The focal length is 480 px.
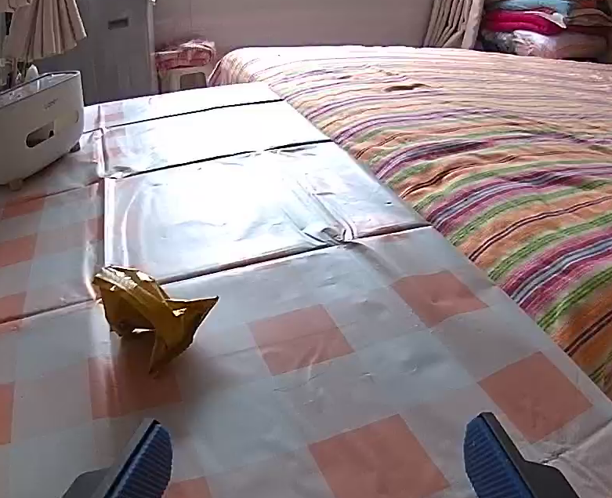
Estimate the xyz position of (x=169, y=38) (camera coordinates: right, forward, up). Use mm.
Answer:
(-735, 2364, 1148)

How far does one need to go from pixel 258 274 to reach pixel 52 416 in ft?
0.625

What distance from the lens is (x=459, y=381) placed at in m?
0.277

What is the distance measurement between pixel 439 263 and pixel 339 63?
2.983ft

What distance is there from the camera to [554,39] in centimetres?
212.4

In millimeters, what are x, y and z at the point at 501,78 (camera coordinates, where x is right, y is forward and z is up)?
(507, 1136, 456)

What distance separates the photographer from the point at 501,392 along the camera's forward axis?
267mm

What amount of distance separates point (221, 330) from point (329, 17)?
8.799 feet

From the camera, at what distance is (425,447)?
0.236 m

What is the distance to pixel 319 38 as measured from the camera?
263.1 centimetres

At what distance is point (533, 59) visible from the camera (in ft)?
5.387

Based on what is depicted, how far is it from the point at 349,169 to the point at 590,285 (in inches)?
11.97

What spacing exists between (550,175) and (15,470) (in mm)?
610

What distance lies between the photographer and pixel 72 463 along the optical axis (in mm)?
222

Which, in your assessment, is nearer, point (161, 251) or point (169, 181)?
point (161, 251)

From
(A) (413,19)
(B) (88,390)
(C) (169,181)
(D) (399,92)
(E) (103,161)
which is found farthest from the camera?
(A) (413,19)

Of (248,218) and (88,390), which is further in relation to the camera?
(248,218)

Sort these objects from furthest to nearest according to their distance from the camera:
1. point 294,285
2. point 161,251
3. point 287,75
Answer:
1. point 287,75
2. point 161,251
3. point 294,285

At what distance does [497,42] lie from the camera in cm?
251.6

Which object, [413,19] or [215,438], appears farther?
[413,19]

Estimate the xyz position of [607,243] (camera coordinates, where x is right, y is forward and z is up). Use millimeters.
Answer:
(300, 414, 12)

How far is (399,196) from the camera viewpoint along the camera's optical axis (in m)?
0.506

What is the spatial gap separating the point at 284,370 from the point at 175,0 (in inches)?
99.58
